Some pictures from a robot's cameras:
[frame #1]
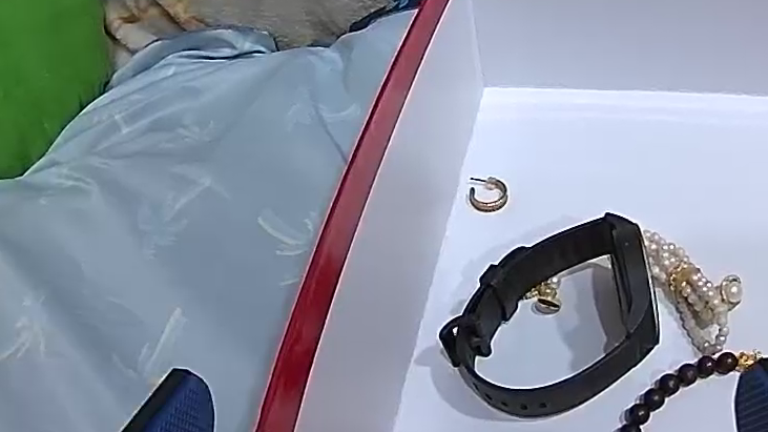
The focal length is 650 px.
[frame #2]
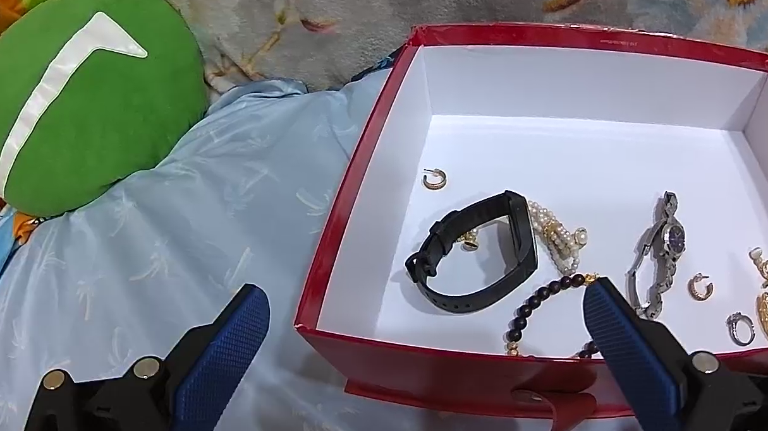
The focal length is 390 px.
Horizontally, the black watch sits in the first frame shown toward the right.
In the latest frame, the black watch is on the right.
